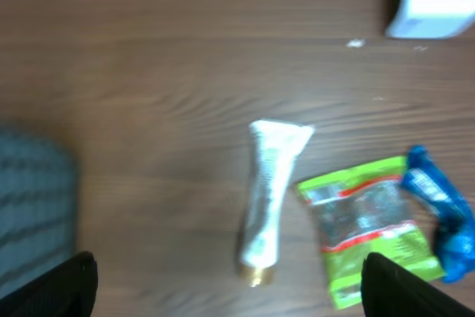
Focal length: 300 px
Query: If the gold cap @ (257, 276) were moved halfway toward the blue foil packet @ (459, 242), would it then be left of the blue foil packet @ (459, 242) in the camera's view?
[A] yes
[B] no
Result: [A] yes
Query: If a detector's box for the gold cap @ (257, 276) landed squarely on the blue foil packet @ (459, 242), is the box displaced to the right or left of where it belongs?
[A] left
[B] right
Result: [B] right
